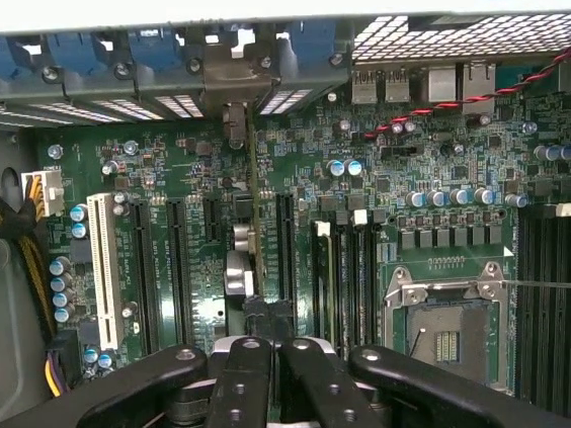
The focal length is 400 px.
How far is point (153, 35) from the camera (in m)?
0.099
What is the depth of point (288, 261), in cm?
22.9
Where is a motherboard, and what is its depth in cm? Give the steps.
Pixel: (376, 236)
Edges: (50, 253), (518, 236)
Size in pixels = sqrt((518 - 50)^2 + (253 - 236)^2) = 468 px
Actual size ≈ 27.6 cm
Distance = focal length * actual size / size in pixels = 400 * 27.6 / 468 = 23.6 cm
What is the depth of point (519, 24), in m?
0.140
